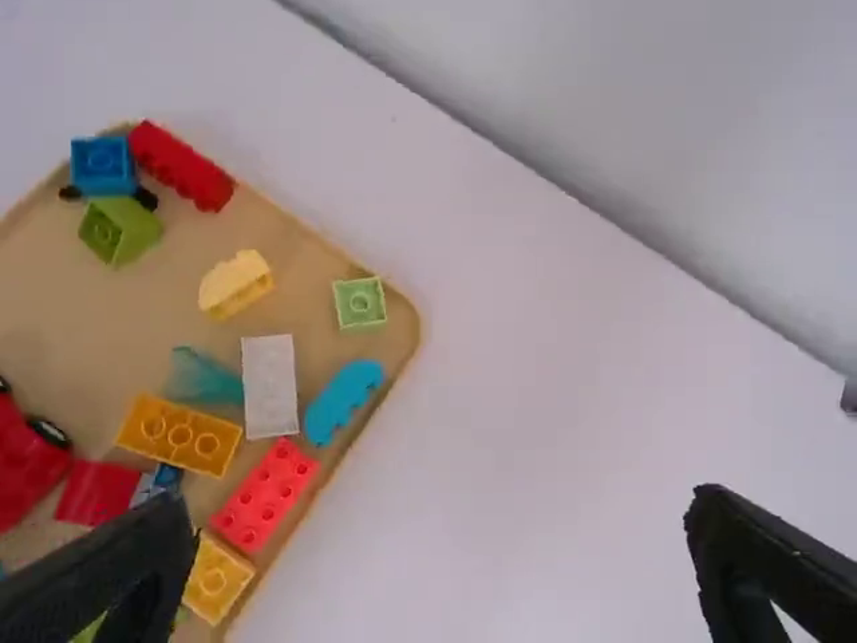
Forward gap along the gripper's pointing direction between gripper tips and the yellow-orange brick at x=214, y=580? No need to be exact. 0.13 m
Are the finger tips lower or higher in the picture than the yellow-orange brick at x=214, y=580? higher
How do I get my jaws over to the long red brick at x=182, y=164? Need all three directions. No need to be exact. left by 0.17 m / up by 0.02 m / forward by 0.28 m
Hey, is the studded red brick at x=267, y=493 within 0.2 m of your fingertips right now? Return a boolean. false
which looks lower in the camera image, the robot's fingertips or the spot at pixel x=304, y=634 the spot at pixel x=304, y=634
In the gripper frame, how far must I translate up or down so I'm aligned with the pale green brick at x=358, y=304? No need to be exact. down by 0.07 m
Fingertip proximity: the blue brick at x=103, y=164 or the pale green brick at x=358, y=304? the pale green brick
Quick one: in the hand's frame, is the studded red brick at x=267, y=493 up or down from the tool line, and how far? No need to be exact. down by 0.16 m
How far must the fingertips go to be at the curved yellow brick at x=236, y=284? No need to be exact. 0.27 m
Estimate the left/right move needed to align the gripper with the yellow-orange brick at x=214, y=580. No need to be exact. left by 0.13 m
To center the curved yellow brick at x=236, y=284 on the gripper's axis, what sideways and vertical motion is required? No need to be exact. left by 0.13 m / down by 0.05 m
